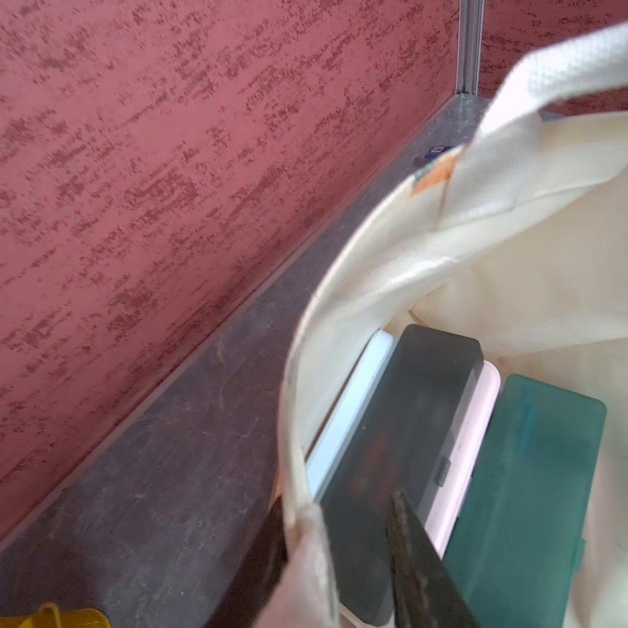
Compared with the fingertips, the green case at x=514, y=550 sits off to the side by 11.6 cm to the right.
To be level with the green case at x=514, y=550, the gripper must still advance 8.1 cm.
